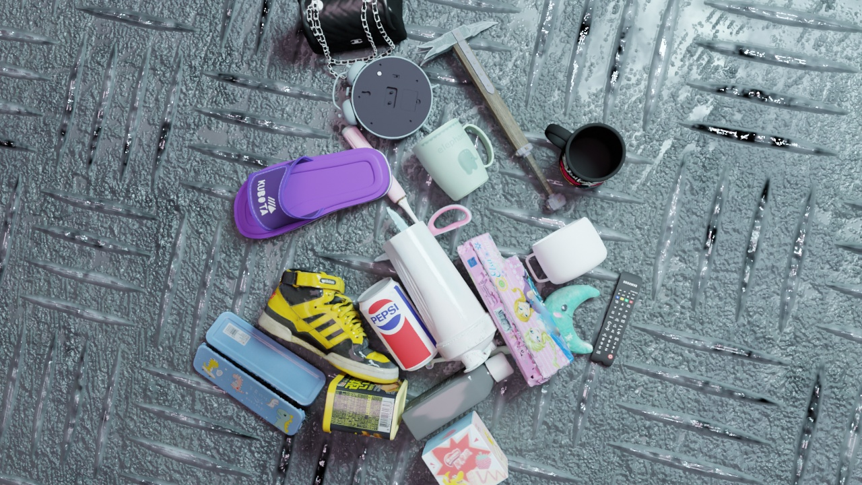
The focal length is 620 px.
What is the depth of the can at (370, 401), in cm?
92.0
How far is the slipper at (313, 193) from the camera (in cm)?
94.0
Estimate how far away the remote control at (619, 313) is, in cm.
93.2
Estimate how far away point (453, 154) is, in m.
0.894
